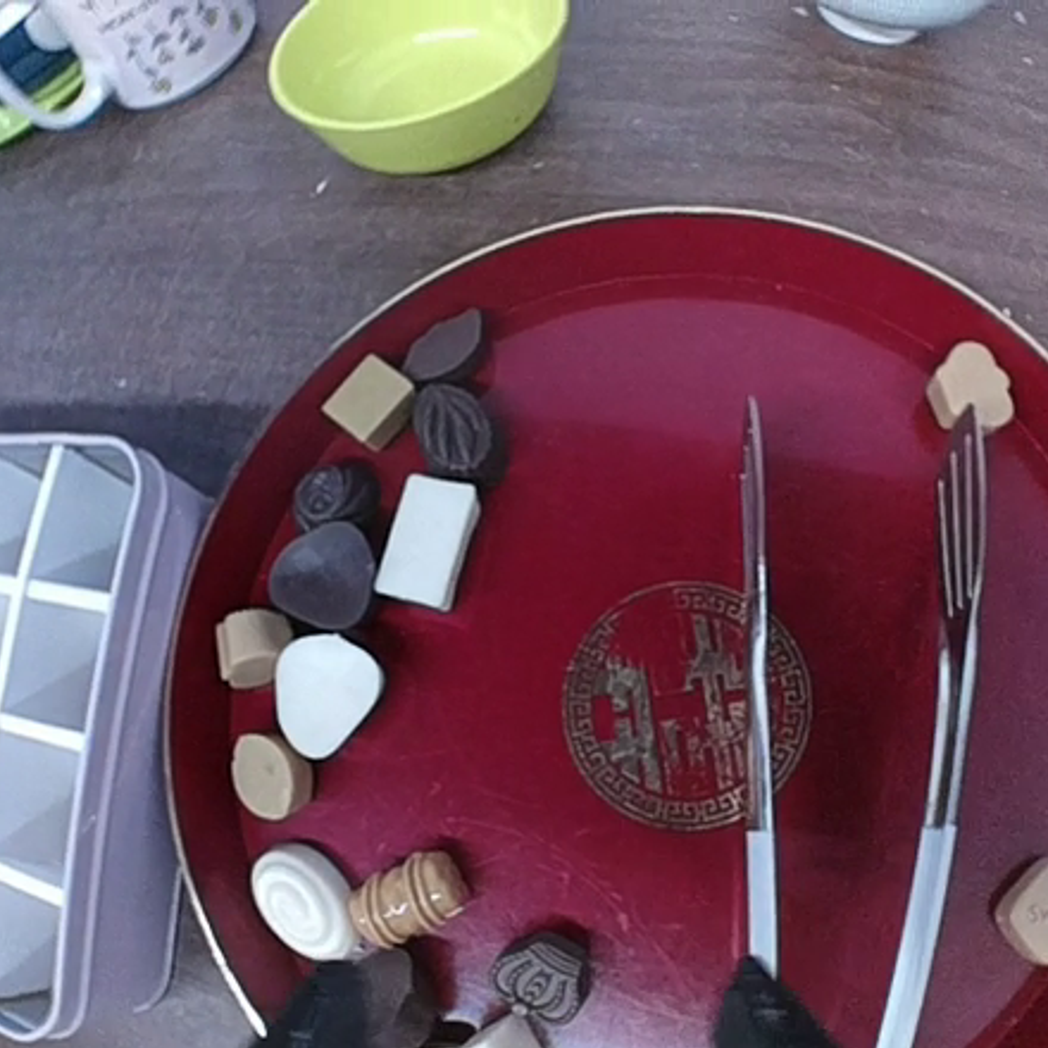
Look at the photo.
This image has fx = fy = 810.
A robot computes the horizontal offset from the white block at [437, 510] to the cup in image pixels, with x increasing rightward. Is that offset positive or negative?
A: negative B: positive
A
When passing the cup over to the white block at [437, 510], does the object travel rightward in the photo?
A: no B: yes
B
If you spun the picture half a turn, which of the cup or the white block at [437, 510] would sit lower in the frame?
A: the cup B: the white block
A
